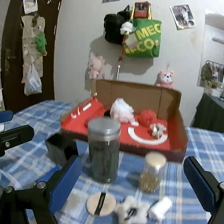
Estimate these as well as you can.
Need the closer of the dark box at column 57, row 151 and the blue plaid table at column 208, row 146 to the camera.
Answer: dark box
Which of the red fluffy ball at column 148, row 116 or the white star-shaped puff at column 132, row 214 is the shorter distance from the camera?
Answer: white star-shaped puff
how far away is the tall dark jar at column 104, row 151 from the white fluffy ball at column 122, row 110
Answer in meters. Digits only.
Answer: 0.273
Distance, the blue plaid table at column 208, row 146 to the white star-shaped puff at column 132, row 214 in meters? Digits only.
Answer: 0.352
